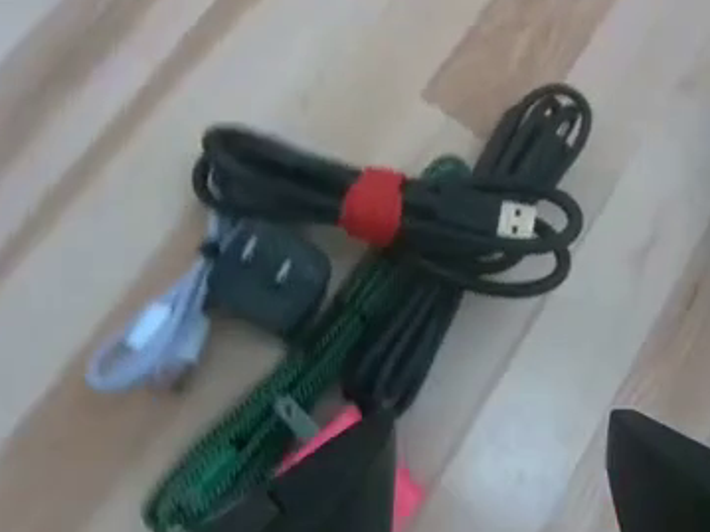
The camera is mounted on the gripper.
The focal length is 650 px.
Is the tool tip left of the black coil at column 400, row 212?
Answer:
no
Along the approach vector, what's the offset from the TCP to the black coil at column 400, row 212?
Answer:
11.1 centimetres
